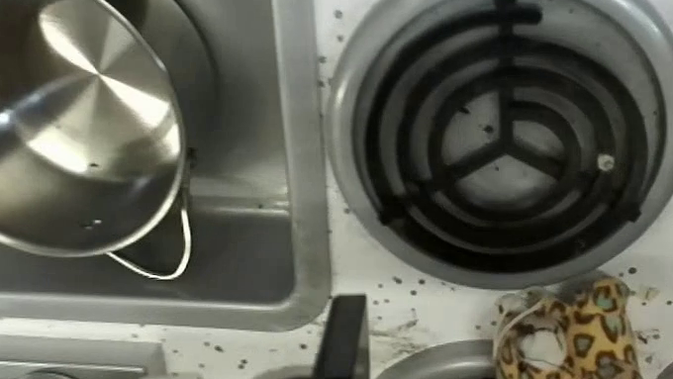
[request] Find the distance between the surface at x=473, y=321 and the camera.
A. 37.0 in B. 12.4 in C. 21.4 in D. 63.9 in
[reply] B.
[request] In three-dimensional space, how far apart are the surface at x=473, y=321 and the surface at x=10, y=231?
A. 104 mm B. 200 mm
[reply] B.
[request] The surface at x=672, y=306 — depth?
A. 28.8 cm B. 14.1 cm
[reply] A.
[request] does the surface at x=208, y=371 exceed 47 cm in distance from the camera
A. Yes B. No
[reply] B.
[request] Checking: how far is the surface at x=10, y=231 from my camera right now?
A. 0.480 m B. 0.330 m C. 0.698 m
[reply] B.
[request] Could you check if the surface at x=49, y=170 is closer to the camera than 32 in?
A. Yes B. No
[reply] A.
